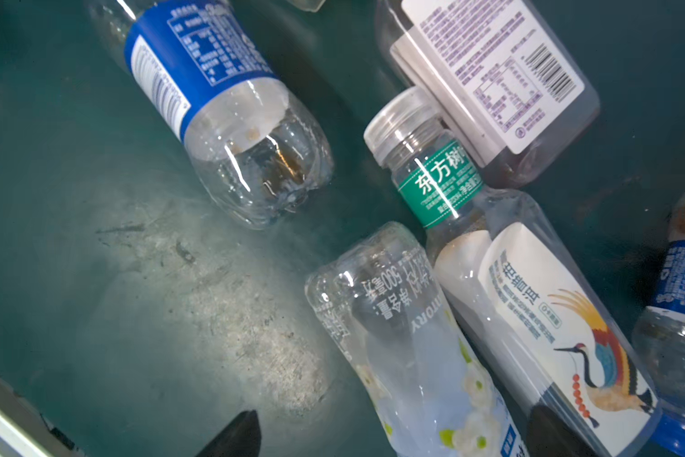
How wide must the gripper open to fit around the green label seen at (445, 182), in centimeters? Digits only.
3.6
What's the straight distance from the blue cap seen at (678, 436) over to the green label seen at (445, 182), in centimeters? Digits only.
19.0
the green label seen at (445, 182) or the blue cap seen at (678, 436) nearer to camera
green label
